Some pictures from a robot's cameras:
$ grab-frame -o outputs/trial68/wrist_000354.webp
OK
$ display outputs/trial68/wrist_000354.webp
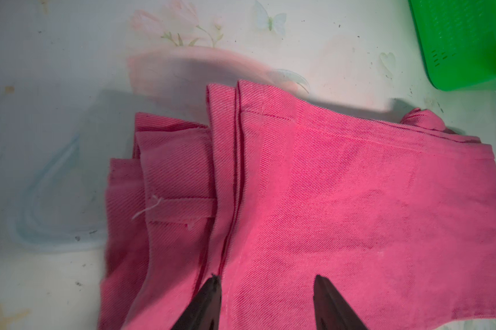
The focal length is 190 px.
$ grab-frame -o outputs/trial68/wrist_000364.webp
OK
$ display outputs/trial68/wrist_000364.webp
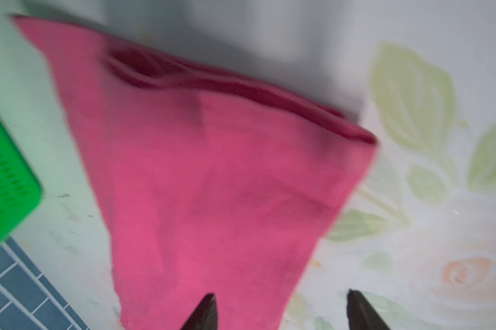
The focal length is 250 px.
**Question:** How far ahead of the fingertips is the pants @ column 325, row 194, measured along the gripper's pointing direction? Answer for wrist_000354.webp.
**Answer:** 4 inches

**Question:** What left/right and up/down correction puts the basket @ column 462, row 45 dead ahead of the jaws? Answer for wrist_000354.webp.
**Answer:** right: 11 inches / up: 4 inches

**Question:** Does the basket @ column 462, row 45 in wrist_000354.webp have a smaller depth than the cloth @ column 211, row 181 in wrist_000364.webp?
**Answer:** no

